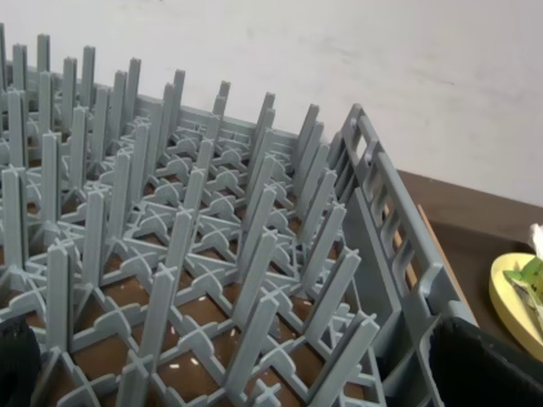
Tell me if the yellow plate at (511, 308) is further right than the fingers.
Yes.
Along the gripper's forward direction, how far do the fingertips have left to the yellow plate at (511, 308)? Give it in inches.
8.9
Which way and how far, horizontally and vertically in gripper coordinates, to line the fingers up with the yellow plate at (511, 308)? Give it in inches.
right 10.2; down 7.5
